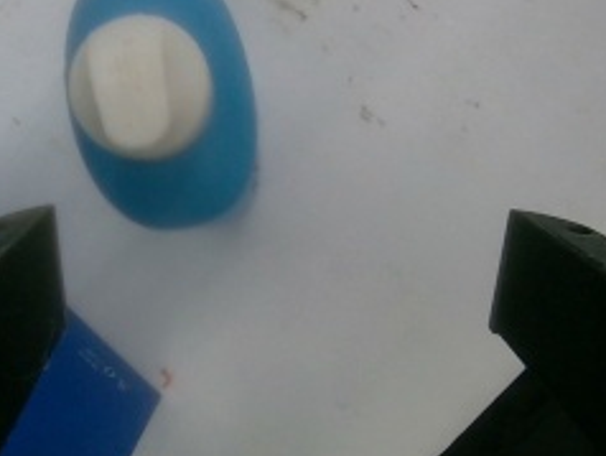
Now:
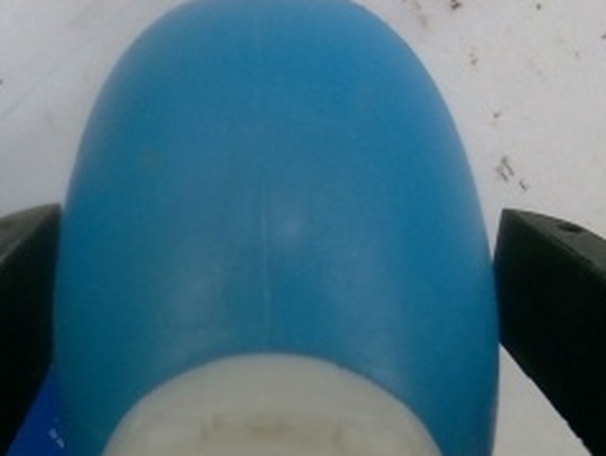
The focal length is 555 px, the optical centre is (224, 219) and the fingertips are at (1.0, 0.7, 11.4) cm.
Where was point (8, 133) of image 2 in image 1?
[27, 157]
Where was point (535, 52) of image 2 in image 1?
[361, 35]
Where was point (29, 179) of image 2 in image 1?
[44, 185]
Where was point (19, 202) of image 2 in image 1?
[23, 203]
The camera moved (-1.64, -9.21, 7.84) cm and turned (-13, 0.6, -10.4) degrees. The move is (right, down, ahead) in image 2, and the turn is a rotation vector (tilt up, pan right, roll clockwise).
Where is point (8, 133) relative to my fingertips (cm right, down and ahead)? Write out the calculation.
In image 1: (27, 157)
Lens distortion: small
With the camera's turn undone = (27, 157) rotated by (13, -0.6, 10.4) degrees = (35, -14)
Shift in y = -14 - 133 = -147 px
Pixels from centre = -14 - 219 = -233 px
Depth = (focal length * move down - pixels from centre * move ahead) / shift = (555 * (-9.21) - (-233) * 7.84) / (-147) = (-5111.55 - (-1826.72)) / (-147) = -3284.83 / (-147) = 22.3 cm
Right of the camera = (x - centre x) * depth / focal length = (8 - 224) * 22.3 / 555 = -8.7 cm
Down from the camera = (y - centre y) * depth / focal length = (133 - 219) * 22.3 / 555 = -3.5 cm
From the fingertips = (right, down, depth) - fingertips = (-8.7, -3.5, 22.3) - (1.0, 0.7, 11.4) = (-9.7, -4.2, 10.9) cm
Between the fingers? no
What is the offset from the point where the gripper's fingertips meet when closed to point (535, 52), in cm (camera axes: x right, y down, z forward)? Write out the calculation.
In image 1: (361, 35)
Lens distortion: small
With the camera's turn undone = (361, 35) rotated by (13, -0.6, 10.4) degrees = (415, -86)
Shift in y = -86 - 52 = -138 px
Pixels from centre = -86 - 219 = -305 px
Depth = (focal length * move down - pixels from centre * move ahead) / shift = (555 * (-9.21) - (-305) * 7.84) / (-138) = (-5111.55 - (-2391.2)) / (-138) = -2720.35 / (-138) = 19.7 cm
Right of the camera ≈ 11.2 cm
Down from the camera ≈ -6.0 cm
From the fingertips = (right, down, depth) - fingertips = (11.2, -6.0, 19.7) - (1.0, 0.7, 11.4) = (10.2, -6.7, 8.3) cm
Between the fingers? no
